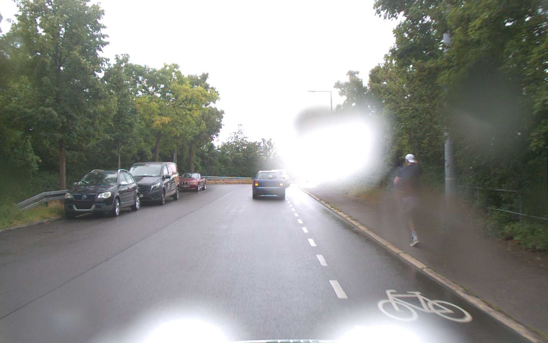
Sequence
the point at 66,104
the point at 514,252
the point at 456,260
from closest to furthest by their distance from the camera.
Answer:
the point at 456,260, the point at 514,252, the point at 66,104

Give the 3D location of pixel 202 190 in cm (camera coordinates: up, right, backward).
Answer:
(-153, -569, -3430)

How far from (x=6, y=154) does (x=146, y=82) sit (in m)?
13.5

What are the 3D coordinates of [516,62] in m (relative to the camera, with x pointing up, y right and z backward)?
(1.70, 3.99, -7.73)

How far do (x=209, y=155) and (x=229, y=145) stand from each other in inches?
300

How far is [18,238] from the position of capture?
11.1m

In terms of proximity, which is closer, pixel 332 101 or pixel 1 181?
pixel 1 181

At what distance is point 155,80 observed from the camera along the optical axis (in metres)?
29.7

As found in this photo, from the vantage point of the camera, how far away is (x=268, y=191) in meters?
23.2

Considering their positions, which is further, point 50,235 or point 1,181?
point 1,181

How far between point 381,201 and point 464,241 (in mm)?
9720

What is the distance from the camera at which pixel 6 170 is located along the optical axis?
20.0 metres

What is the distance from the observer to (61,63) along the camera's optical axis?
16971 millimetres

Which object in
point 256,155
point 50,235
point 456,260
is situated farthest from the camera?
point 256,155

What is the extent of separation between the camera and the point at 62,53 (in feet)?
53.8

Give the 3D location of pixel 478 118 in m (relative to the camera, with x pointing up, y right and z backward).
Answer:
(0.92, 3.82, -8.80)

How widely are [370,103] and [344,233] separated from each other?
35.4 ft

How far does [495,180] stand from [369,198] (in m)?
11.3

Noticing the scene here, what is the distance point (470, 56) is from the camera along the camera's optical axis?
29.1 ft

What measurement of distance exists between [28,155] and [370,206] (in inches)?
630

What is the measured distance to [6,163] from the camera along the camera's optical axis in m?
19.9

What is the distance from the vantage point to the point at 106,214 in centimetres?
1500

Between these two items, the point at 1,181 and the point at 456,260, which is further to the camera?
the point at 1,181
